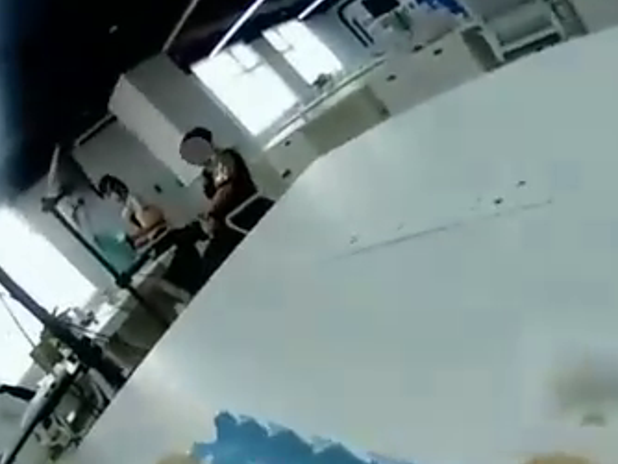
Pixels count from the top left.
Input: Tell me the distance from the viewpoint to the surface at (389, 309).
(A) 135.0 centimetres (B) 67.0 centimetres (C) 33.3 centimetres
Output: (C) 33.3 centimetres
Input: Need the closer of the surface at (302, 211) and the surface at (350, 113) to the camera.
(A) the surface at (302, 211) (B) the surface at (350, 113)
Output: (A) the surface at (302, 211)
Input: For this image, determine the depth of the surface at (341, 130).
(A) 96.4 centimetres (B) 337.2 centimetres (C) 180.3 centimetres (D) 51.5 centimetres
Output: (B) 337.2 centimetres
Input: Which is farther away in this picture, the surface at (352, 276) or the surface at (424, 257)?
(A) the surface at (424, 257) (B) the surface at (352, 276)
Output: (B) the surface at (352, 276)
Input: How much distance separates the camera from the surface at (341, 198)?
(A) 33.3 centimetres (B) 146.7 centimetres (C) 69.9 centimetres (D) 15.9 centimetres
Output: (C) 69.9 centimetres
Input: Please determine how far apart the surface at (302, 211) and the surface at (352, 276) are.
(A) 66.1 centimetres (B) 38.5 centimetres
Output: (B) 38.5 centimetres
